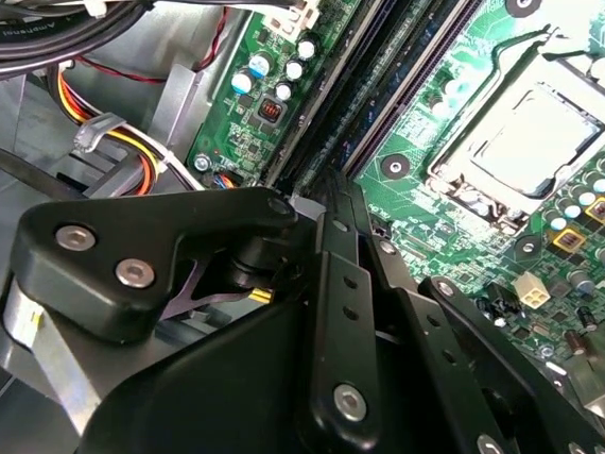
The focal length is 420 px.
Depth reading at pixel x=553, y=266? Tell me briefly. Somewhere near 20.0 cm.
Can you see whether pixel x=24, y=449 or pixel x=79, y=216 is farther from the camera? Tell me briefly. Pixel x=24, y=449, by depth.
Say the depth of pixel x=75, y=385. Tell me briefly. 6.6 cm or so.
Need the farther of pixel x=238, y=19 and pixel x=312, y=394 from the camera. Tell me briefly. Pixel x=238, y=19 is further away.
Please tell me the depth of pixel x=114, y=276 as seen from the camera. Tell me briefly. I'd estimate 7.1 cm.
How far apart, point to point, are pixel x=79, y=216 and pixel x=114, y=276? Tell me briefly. About 1.7 cm, straight-line.
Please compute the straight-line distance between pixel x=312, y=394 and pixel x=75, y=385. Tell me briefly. That's roughly 3.8 cm.
